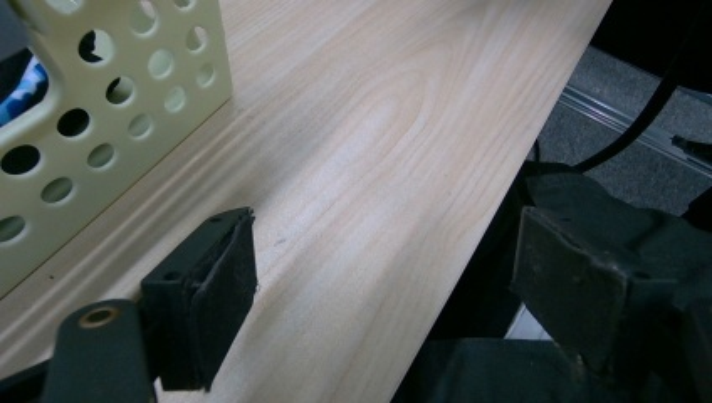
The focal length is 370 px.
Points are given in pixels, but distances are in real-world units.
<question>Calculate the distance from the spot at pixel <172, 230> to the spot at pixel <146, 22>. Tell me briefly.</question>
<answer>0.065 m or so.</answer>
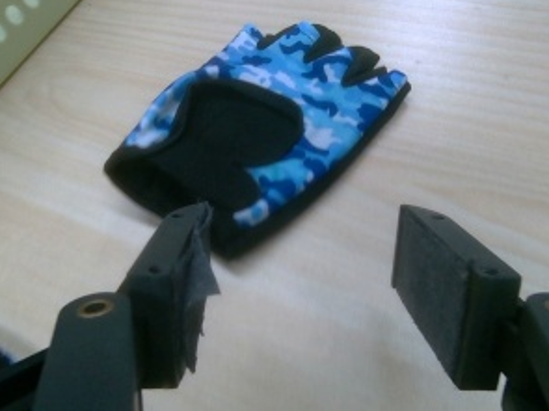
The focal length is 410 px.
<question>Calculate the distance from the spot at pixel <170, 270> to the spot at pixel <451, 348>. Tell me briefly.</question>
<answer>0.055 m or so.</answer>
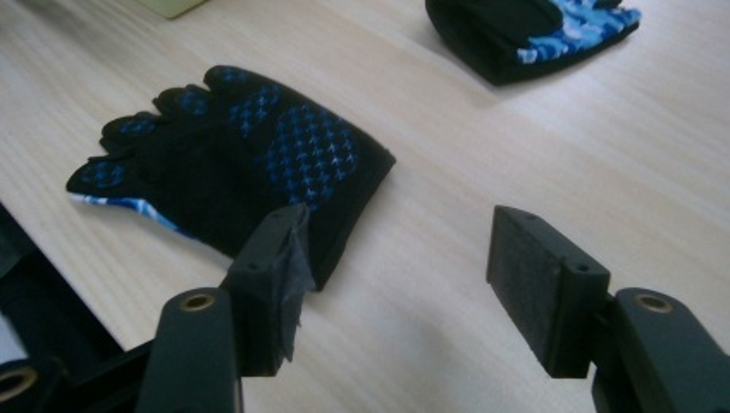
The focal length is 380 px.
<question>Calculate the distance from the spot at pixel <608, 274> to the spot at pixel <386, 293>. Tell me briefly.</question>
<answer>0.085 m or so.</answer>
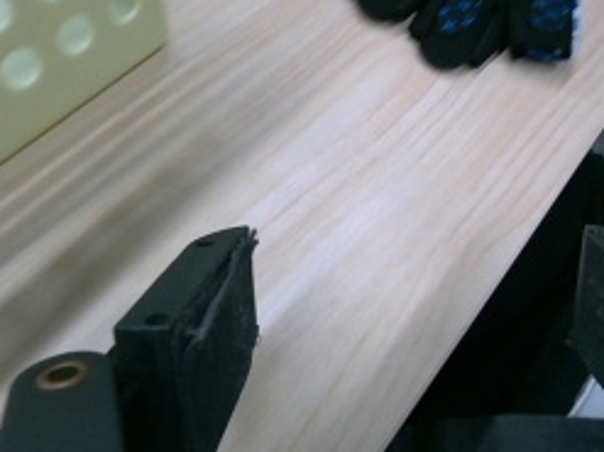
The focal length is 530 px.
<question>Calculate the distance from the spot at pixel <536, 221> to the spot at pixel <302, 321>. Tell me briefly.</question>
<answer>0.068 m or so.</answer>
